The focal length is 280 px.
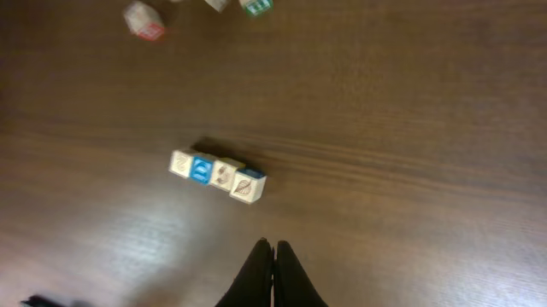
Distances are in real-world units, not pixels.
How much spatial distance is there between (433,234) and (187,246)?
0.314 m

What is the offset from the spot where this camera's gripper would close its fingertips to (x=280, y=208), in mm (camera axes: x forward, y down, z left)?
(246, 34, -12)

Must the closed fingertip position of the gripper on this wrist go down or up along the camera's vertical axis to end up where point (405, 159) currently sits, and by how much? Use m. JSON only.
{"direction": "up", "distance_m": 0.028}

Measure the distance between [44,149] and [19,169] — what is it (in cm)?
8.9

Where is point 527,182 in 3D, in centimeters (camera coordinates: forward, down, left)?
(25.3, 2.8, -23.6)

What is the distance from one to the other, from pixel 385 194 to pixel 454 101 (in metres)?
0.114

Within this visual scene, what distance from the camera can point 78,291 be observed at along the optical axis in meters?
0.496

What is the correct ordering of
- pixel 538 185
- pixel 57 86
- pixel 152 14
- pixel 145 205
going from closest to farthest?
pixel 538 185, pixel 152 14, pixel 145 205, pixel 57 86

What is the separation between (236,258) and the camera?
37.2cm

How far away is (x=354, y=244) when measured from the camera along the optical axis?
1.031 feet

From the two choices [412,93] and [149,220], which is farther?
[149,220]

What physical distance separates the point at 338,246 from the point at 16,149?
596mm

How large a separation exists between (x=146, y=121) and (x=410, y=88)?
342mm

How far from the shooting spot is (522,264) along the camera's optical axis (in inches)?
10.28

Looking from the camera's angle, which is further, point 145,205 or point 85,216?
point 85,216

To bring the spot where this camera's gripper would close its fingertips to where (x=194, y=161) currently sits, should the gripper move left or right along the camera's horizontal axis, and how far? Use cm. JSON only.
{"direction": "left", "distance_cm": 9.3}

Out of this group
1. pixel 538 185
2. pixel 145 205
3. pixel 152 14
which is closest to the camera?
pixel 538 185

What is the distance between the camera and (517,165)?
0.833 ft

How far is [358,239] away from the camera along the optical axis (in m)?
0.312

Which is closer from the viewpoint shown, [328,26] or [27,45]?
[328,26]

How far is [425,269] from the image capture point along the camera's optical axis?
29.1 centimetres

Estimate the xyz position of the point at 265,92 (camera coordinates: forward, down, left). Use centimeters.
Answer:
(33.1, -7.2, 0.7)

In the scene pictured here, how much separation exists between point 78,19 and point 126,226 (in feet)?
1.085

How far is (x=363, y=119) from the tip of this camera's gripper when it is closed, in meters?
0.235

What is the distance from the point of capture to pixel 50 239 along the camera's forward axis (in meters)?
0.507

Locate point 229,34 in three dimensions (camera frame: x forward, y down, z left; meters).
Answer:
(0.339, -0.145, 0.051)

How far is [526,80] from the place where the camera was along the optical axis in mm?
245
